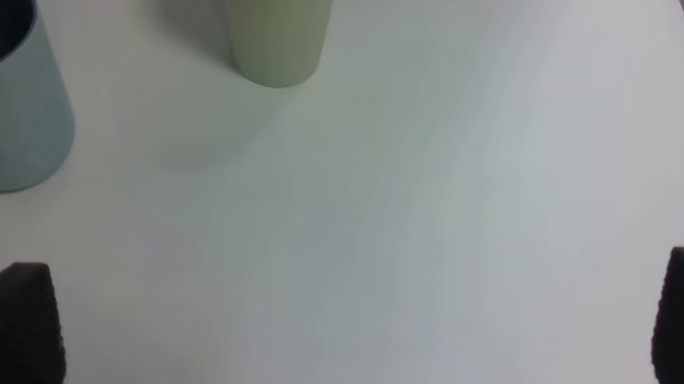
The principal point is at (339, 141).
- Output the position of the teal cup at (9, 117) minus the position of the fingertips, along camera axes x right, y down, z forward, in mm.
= [-153, -41, 221]
